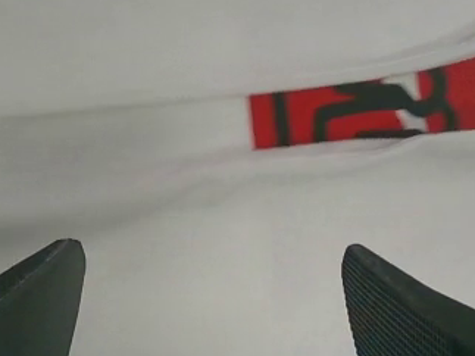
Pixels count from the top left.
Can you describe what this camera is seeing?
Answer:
Pale, whitish fabric fills most of the view, with soft folds running across it. Toward the upper right there is a red patch with bold dark markings. Two dark, ridged gripper fingertips reach in from the bottom corners.
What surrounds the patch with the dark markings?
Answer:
The red patch with dark markings is surrounded by pale, whitish fabric above and below it.
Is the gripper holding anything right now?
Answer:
No, nothing is between its fingers.
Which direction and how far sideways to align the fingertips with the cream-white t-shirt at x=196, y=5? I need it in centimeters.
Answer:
Left: 0.7 centimeters.
